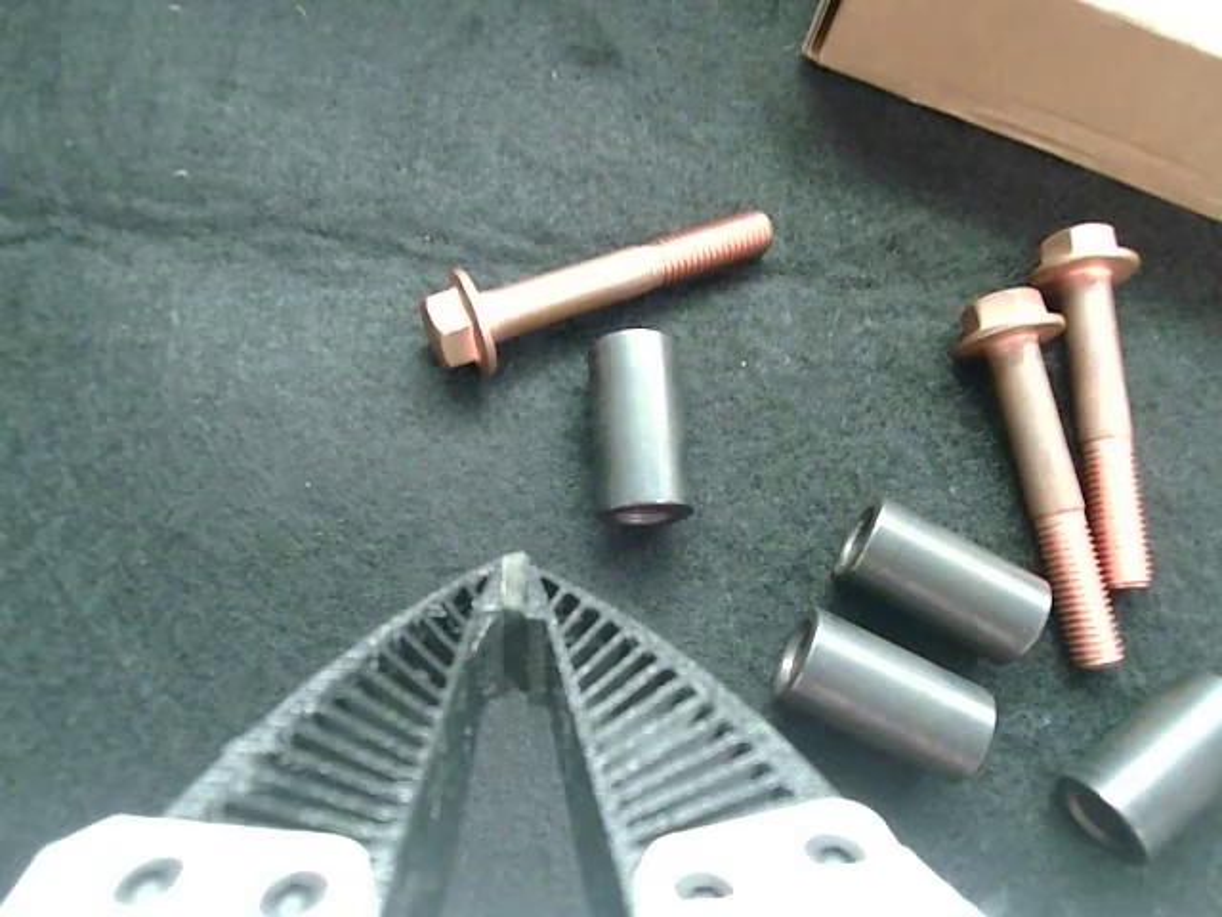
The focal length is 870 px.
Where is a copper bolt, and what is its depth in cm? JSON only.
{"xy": [1007, 323], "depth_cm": 17.6}
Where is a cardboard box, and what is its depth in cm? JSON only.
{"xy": [1110, 85], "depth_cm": 17.5}
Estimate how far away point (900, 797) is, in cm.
16.2
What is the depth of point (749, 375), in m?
0.181
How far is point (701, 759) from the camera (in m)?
0.093
